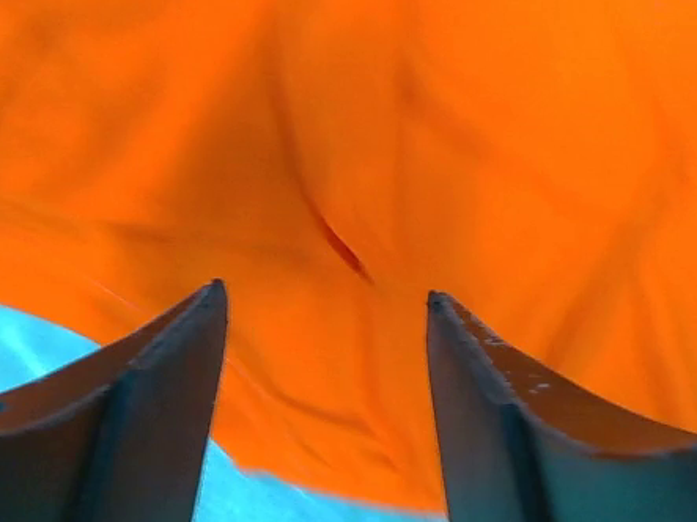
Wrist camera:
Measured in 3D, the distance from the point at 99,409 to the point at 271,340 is 17 cm.
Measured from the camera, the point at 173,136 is 22 cm away.
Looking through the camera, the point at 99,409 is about 8 cm away.
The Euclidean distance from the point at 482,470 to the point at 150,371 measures 5 cm.
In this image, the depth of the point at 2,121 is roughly 21 cm.
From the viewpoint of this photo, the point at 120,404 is 8 cm away.
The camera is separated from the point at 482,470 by 9 cm.
